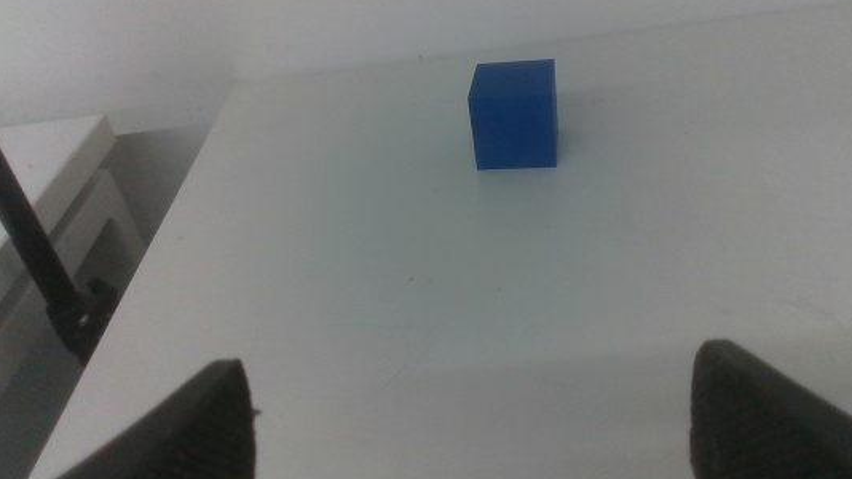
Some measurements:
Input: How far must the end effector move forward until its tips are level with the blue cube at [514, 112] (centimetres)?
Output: 30.2 centimetres
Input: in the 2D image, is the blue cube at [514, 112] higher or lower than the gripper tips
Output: higher
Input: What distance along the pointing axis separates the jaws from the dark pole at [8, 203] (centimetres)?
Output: 28.5 centimetres
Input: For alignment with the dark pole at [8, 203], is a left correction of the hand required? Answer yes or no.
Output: yes
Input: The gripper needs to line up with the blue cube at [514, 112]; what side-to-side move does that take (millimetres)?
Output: 31 millimetres right
